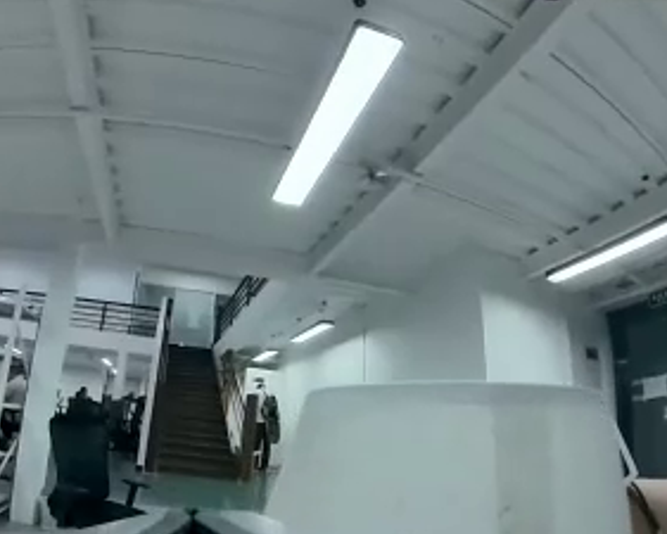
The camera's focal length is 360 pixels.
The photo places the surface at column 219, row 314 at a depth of 16.7 ft.
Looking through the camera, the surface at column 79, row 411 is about 5.7 ft away.
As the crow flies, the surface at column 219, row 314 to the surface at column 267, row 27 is 13.5 ft.
